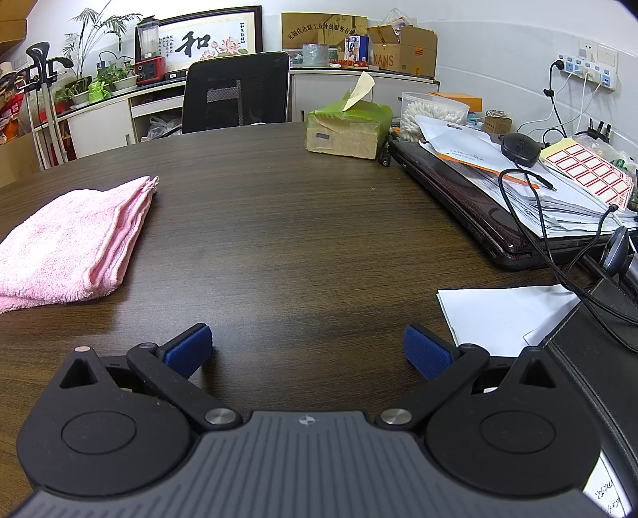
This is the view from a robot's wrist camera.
Q: Not the pixel distance, the real one: how far is the spot at (191, 24) from the spot at (374, 11)? (Unit: cm)
A: 119 cm
Q: How much extra distance from the camera does the spot at (191, 24) have compared with the spot at (215, 238)? (Unit: cm)
A: 110 cm
Q: Need to know if the spot at (374, 11) is further from the camera than the spot at (493, 310).
A: Yes
Q: Estimate depth: the spot at (470, 434). (Unit: cm)
A: 5 cm
